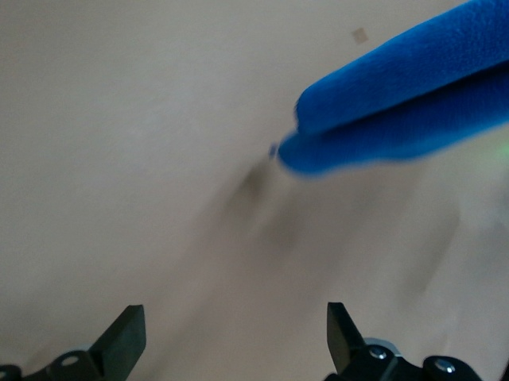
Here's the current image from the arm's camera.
> Must the jaws be moved left so they line up with the blue towel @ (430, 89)? (Y/N)
N
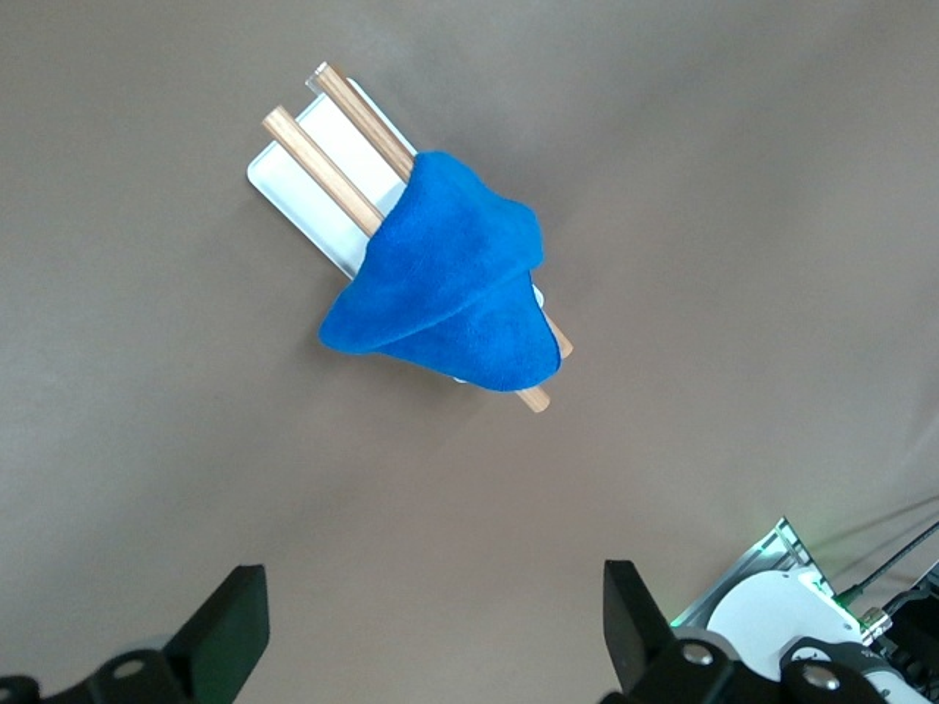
> Must the jaws be moved left so they line up with the blue towel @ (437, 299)? (Y/N)
Y
